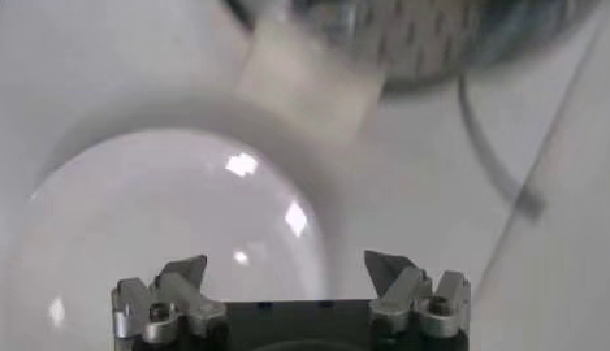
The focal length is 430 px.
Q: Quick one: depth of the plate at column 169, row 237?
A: It's roughly 0.427 meters from the lens.
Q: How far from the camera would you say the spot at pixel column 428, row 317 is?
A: Roughly 0.156 meters from the viewpoint.
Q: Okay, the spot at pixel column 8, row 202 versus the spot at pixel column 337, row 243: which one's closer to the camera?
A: The spot at pixel column 8, row 202 is closest.
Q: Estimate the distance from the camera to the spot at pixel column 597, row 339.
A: It's about 0.558 meters away.
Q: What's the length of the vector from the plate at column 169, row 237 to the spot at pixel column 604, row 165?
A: I'd say 0.516 meters.
